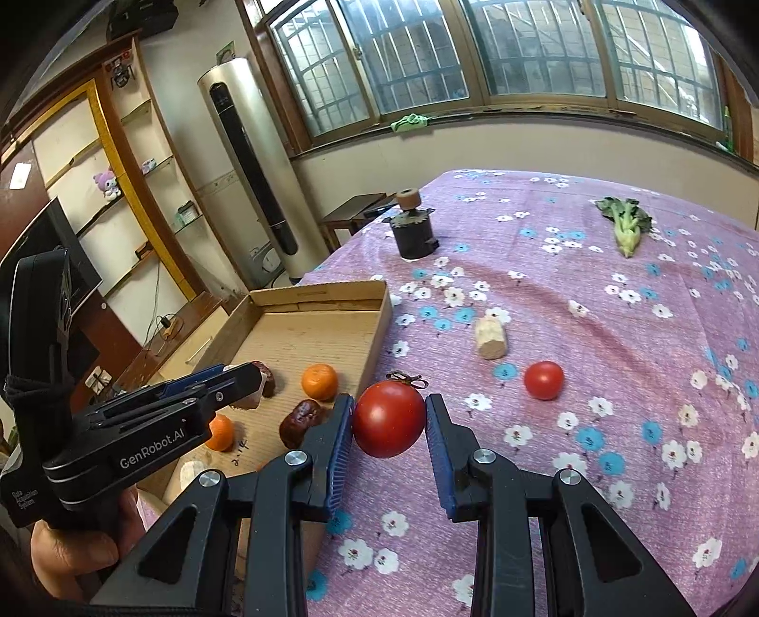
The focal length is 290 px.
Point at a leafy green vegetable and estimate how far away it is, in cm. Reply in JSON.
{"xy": [628, 221], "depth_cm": 29.0}
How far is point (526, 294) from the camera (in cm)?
28.0
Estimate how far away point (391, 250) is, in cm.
43.7
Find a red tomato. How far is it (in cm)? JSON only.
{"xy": [544, 378], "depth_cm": 19.2}
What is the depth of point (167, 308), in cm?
162.4
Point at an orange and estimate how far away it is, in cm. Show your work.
Pixel: (320, 378)
Endpoints: (319, 363), (319, 400)
Size in the image = 400 - 363 = 37 px
True size ≈ 3.3 cm
Distance from the camera = focal length × true size / size in the image = 290 × 3.3 / 37 = 25.9 cm
